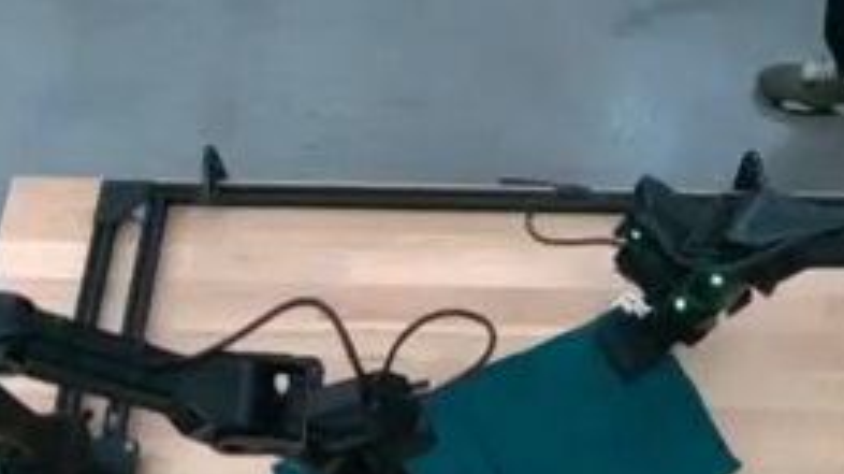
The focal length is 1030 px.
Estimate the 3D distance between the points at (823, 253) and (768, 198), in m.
0.08
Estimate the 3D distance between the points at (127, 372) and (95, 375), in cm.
2.4
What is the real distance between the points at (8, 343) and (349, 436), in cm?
25.9
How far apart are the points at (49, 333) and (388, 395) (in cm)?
25.3
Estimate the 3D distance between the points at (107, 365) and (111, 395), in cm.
3.0
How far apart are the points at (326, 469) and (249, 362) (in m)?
0.12
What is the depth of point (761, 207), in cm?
86.9
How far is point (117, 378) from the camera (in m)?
0.74
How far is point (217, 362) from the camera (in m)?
0.79
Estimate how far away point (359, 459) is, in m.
0.89
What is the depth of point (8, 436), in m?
0.84
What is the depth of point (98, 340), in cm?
73.4
